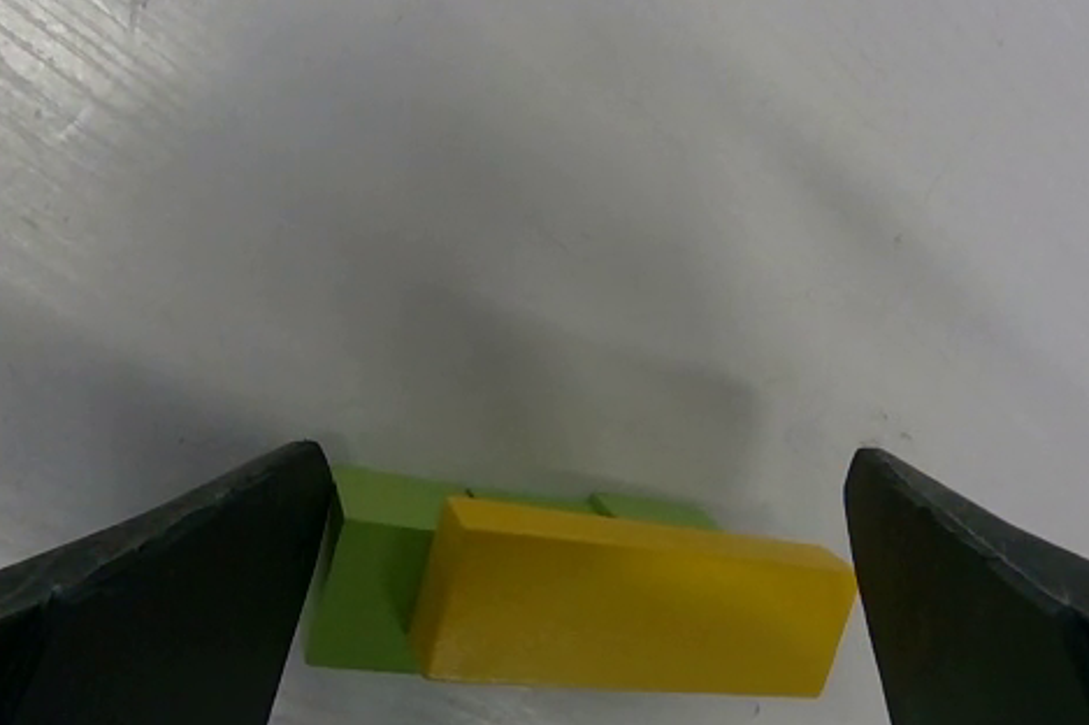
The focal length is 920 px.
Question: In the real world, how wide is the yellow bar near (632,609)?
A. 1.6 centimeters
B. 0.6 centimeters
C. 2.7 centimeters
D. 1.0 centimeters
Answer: C

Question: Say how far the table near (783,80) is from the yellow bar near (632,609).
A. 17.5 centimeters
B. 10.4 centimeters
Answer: B

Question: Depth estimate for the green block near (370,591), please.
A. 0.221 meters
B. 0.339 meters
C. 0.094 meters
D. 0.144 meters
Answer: D

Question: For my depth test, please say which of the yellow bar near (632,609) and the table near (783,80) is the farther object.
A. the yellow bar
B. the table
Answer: B

